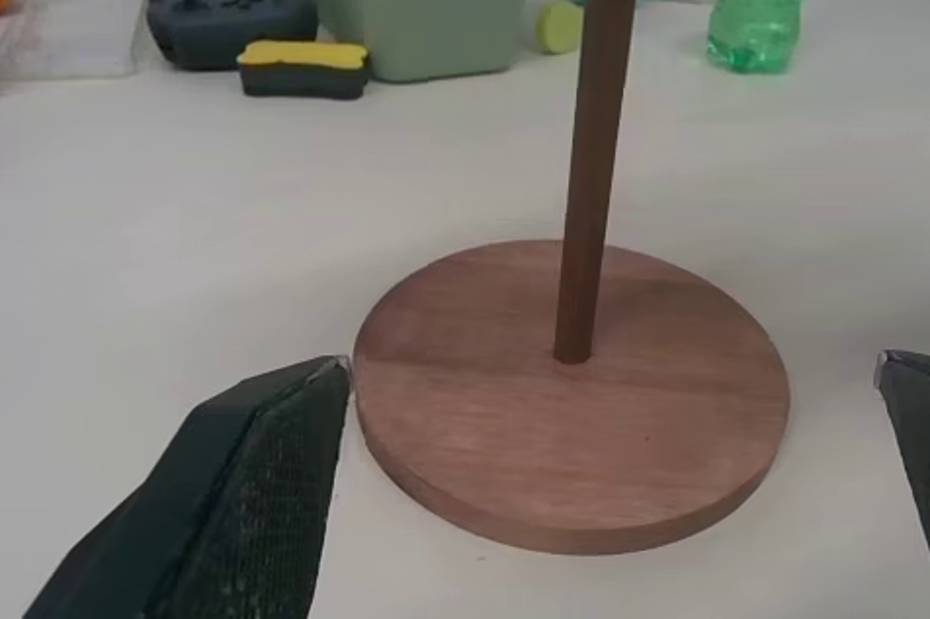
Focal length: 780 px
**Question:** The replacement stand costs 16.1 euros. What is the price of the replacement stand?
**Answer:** 16.1 euros

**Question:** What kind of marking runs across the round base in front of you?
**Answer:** Wood grain

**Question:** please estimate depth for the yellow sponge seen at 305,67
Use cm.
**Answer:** It's 43.3 cm away.

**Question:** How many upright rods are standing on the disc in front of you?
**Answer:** There is one upright rod.

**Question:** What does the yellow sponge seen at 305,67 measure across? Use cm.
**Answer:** It's about 3.2 cm across.

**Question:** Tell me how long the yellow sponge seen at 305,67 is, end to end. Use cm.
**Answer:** Around 7.1 cm long.

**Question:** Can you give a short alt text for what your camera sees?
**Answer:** A round wooden stand with an upright rod sits on a white table between two dark gripper fingers.

